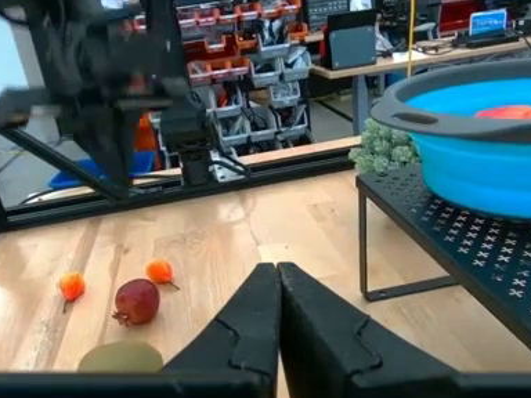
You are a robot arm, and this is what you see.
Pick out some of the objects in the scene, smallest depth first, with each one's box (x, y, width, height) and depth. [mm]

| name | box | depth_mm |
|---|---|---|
| red fruit | [112, 279, 47, 47] | 466 |
| small orange pepper | [58, 272, 28, 35] | 541 |
| small orange pepper | [147, 258, 31, 31] | 542 |
| green succulent plant | [350, 119, 70, 55] | 548 |
| gray storage bin | [257, 40, 33, 19] | 2251 |
| gray storage bin | [282, 50, 31, 32] | 2288 |
| gray storage bin | [250, 58, 32, 29] | 2301 |
| gray storage bin | [268, 82, 32, 26] | 2354 |
| red storage bin | [440, 3, 41, 30] | 4414 |

